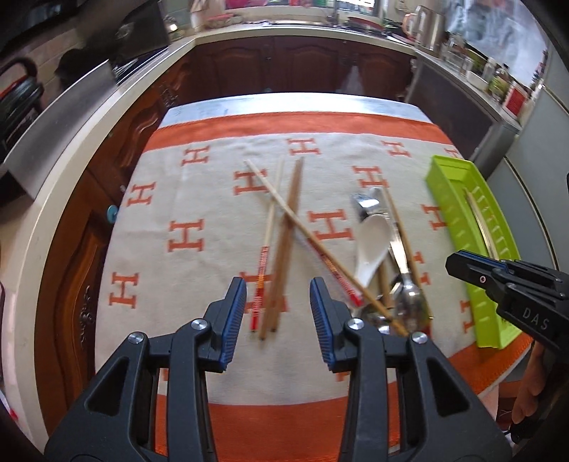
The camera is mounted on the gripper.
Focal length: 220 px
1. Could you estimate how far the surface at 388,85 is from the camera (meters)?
0.894
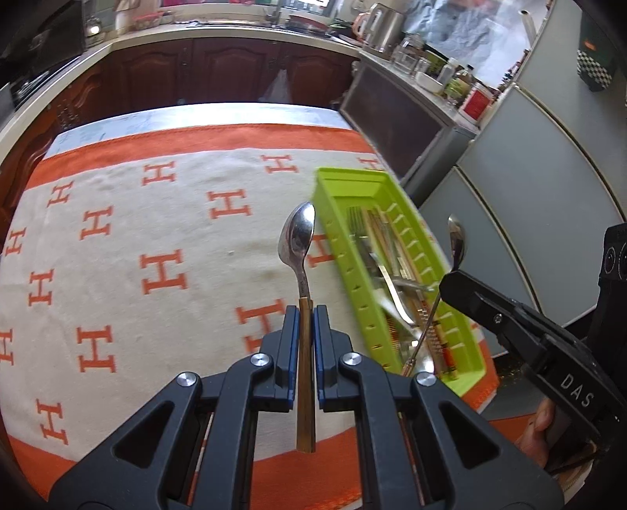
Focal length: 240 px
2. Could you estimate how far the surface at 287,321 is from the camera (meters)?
0.105
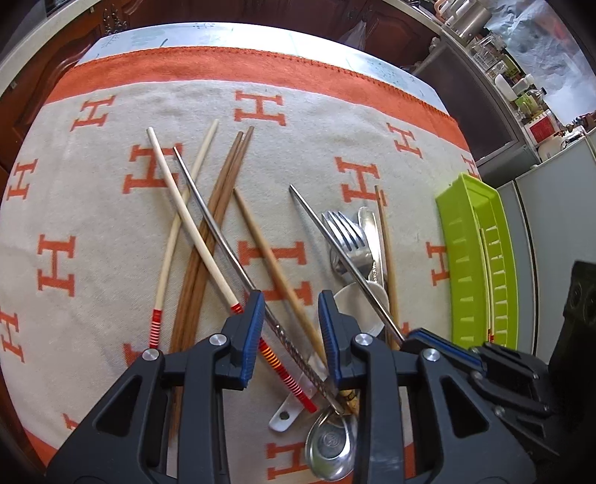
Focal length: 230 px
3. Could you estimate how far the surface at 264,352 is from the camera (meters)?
0.122
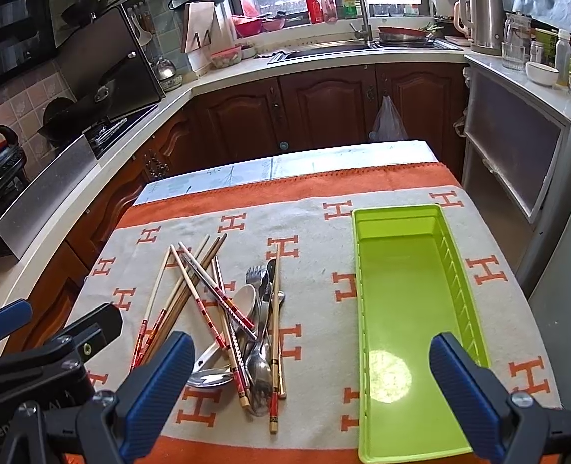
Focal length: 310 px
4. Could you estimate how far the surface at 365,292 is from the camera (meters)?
0.344
